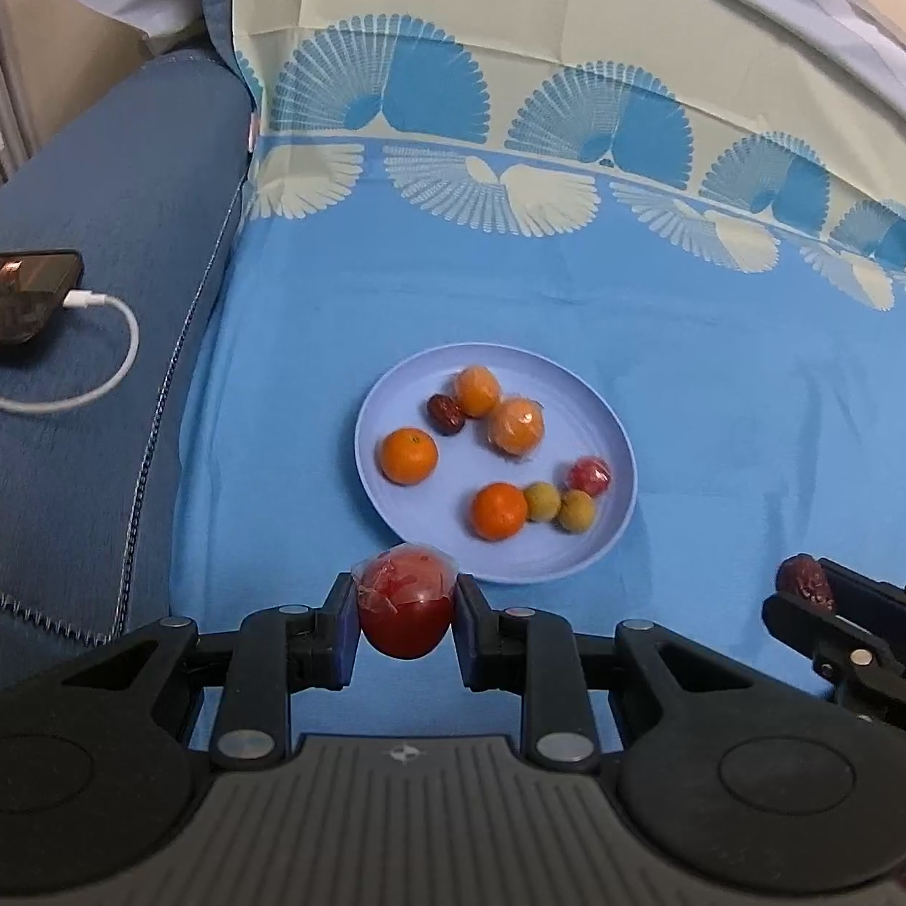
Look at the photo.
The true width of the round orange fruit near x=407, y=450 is 0.04 m.
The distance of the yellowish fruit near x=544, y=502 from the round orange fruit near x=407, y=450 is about 0.10 m.
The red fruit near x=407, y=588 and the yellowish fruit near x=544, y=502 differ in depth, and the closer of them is the red fruit.
